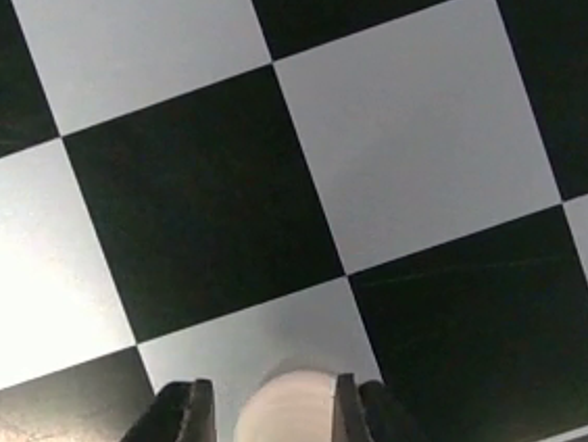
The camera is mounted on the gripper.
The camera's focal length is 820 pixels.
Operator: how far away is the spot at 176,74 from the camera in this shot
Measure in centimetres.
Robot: 11.2
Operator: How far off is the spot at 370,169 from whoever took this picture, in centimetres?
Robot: 11.4
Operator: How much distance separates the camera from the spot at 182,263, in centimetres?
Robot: 11.6
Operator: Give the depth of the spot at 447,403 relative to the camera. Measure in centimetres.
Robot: 12.0
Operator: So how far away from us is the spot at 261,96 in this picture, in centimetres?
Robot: 11.2
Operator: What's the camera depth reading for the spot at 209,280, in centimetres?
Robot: 11.7
